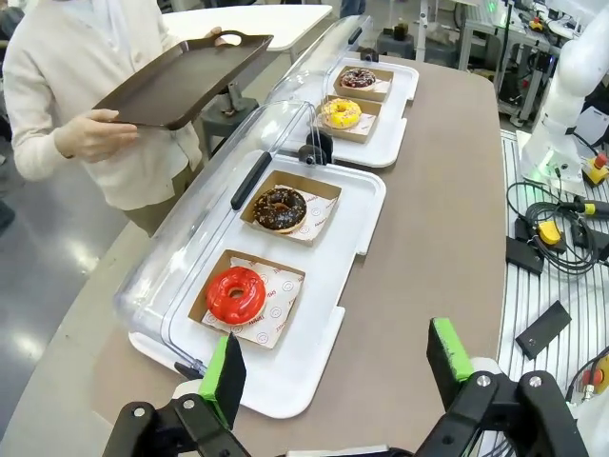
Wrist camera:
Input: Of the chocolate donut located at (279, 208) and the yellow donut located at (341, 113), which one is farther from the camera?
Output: yellow donut
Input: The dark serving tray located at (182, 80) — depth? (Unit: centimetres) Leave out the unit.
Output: 61.6
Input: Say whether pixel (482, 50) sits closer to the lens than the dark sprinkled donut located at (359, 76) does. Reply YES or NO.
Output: NO
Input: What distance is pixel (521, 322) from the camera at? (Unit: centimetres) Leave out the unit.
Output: 60.8
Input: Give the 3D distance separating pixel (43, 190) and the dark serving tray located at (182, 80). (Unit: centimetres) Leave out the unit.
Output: 222.5
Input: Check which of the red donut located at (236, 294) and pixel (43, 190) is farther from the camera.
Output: pixel (43, 190)
